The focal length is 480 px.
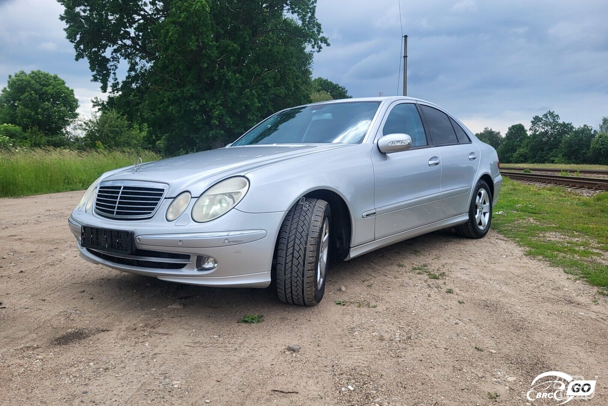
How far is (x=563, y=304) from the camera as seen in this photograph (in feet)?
11.1

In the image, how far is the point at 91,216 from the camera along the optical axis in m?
3.33

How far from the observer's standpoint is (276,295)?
3.52m

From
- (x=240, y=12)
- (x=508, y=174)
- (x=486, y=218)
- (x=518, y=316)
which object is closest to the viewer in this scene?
(x=518, y=316)

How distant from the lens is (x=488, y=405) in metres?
2.10

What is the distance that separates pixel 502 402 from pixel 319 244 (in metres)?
1.40

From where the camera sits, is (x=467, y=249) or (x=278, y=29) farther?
(x=278, y=29)

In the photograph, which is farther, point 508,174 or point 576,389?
point 508,174

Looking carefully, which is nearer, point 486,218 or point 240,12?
point 486,218

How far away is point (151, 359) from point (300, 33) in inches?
1009

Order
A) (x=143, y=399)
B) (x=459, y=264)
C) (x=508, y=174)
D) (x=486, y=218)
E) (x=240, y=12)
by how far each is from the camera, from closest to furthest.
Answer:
(x=143, y=399) < (x=459, y=264) < (x=486, y=218) < (x=508, y=174) < (x=240, y=12)

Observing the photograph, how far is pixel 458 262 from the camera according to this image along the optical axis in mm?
4527

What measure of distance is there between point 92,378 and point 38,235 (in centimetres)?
420

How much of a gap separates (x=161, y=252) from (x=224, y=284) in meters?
0.44

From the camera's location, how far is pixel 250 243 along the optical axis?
2.89 meters

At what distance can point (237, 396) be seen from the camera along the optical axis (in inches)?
85.0

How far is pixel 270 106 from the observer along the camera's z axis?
25828mm

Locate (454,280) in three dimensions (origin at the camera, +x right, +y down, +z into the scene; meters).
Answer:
(1.24, 0.64, 3.96)

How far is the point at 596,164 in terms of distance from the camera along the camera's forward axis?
42.5m

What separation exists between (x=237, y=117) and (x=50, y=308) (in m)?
22.3

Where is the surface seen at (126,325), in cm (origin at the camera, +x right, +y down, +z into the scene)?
(-110, 76, 298)

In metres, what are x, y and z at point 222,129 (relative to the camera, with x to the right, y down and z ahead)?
(-4.29, -3.85, 25.34)

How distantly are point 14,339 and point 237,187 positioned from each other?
155cm
